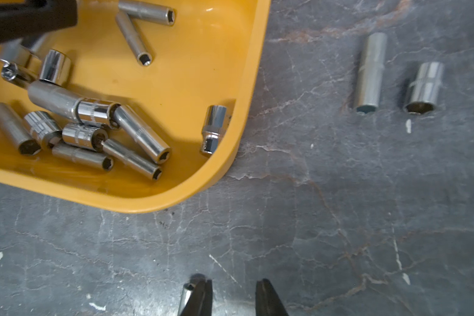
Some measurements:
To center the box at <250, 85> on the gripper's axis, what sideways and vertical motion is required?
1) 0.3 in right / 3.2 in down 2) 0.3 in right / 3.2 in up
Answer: 2
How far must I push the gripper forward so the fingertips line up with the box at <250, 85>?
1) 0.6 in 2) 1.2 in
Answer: 2
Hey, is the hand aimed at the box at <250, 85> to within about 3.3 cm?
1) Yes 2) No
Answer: 2
